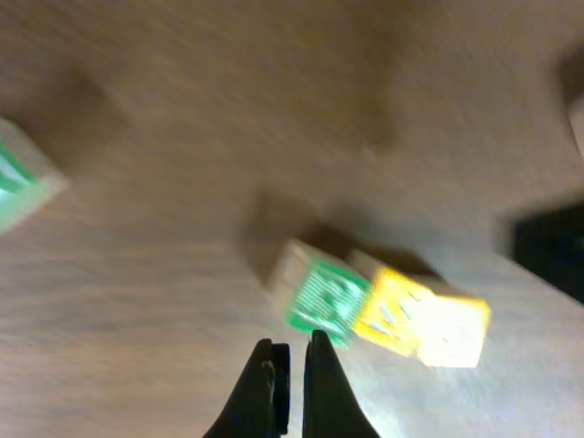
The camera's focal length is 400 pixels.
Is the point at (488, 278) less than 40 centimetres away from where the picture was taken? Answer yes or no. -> Yes.
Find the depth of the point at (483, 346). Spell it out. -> Twenty-three centimetres.
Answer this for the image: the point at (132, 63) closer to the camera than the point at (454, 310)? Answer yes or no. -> Yes.
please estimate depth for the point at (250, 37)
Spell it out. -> Sixteen centimetres.
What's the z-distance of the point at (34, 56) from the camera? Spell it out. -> Fourteen centimetres.
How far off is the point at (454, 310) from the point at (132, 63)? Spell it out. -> Seventeen centimetres.
